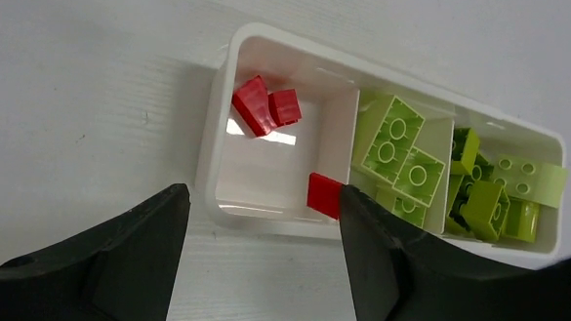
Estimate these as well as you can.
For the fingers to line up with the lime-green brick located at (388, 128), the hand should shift 7.0 cm to the right.
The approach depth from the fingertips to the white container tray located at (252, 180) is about 5.7 cm.
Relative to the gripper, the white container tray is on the left.
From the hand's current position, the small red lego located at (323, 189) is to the right.
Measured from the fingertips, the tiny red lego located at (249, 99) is 8.9 cm away.
